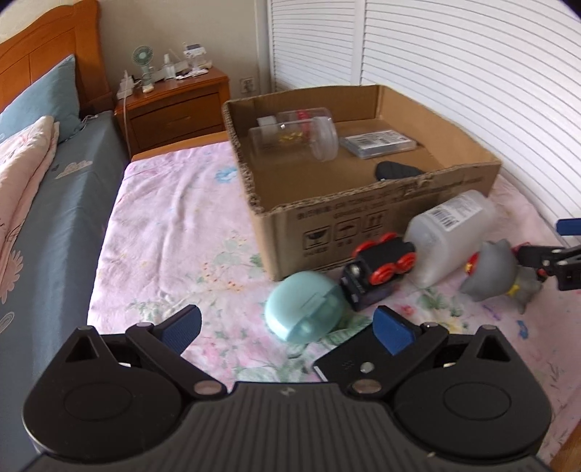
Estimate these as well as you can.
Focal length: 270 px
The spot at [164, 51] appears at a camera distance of 0.963 m.
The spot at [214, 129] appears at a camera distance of 1.044 m.
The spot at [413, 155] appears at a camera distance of 0.302 m.
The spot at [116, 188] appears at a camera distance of 0.712 m.
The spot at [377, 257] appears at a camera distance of 0.175 m.
